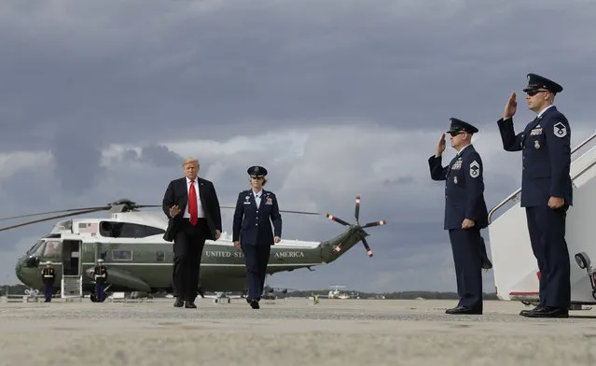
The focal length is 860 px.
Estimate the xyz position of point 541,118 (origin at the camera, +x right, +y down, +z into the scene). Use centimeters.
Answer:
(234, -62, 828)

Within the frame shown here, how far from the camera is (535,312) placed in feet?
26.0

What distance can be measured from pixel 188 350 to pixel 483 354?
122 cm

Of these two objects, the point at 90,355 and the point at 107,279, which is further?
the point at 107,279

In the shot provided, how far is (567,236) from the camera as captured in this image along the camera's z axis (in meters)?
8.98

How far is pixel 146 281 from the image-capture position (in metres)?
26.6

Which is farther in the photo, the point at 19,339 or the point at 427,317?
the point at 427,317

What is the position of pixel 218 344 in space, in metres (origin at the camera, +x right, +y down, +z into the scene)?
(-0.36, 0.73, 3.90)

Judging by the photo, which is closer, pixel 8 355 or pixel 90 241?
pixel 8 355

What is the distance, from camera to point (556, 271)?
26.3 feet

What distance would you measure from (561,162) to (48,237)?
70.6ft

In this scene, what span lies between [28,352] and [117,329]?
140 cm

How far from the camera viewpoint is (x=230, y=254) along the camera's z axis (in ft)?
84.0

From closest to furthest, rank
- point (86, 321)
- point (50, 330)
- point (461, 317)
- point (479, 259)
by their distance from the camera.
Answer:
1. point (50, 330)
2. point (86, 321)
3. point (461, 317)
4. point (479, 259)

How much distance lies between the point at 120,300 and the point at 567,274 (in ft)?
64.3

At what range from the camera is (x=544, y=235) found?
8.03 metres

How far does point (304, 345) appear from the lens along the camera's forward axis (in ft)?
12.5

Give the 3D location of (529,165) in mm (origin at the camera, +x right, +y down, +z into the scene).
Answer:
(2217, -165, 8266)

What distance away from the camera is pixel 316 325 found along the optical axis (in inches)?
215

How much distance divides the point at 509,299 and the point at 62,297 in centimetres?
1922

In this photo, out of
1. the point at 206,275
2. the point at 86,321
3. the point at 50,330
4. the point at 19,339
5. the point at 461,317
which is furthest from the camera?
the point at 206,275

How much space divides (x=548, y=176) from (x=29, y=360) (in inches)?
231

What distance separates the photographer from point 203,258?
83.8ft
